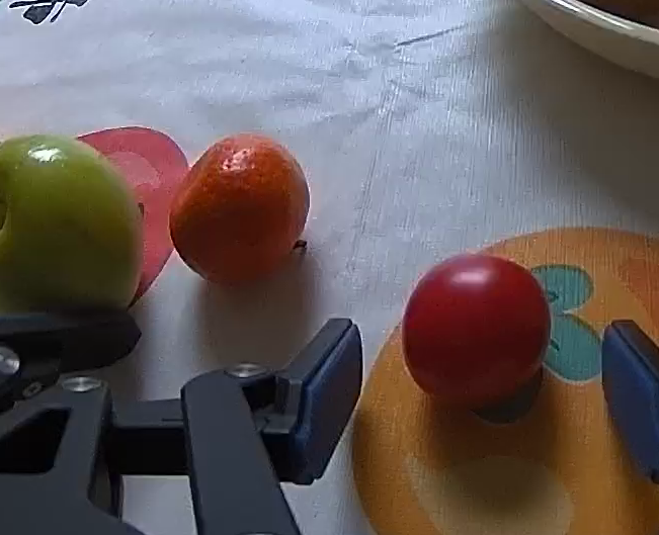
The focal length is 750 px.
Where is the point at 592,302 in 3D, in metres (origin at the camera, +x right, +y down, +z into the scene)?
(0.061, 0.009, 0.170)

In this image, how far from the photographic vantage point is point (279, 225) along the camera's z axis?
182mm

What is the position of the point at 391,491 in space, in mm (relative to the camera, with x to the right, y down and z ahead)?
(12, 49, 161)

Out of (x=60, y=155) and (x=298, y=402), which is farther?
(x=60, y=155)

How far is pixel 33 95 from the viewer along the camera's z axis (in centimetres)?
28.0

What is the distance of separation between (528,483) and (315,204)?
9.7 cm

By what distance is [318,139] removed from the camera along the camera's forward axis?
0.733ft

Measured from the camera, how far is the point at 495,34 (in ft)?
0.75

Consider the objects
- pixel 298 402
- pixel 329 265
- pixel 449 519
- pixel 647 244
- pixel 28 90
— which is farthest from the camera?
pixel 28 90

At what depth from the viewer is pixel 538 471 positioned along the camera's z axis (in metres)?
0.15

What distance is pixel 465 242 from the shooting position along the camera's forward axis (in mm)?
190

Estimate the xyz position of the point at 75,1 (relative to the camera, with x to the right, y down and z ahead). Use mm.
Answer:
(-119, -114, 313)

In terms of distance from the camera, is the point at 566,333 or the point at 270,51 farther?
the point at 270,51

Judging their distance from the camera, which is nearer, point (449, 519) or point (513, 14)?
point (449, 519)

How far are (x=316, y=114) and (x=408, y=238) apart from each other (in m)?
0.06

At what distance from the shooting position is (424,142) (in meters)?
0.21

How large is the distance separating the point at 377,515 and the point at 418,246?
0.07m

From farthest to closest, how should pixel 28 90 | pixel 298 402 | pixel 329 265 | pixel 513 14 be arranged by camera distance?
pixel 28 90 → pixel 513 14 → pixel 329 265 → pixel 298 402

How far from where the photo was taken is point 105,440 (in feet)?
0.30

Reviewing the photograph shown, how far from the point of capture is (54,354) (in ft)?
0.55

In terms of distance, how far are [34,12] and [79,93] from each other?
0.08 m

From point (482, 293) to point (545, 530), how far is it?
5.4cm

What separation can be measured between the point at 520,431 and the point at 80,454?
0.10m
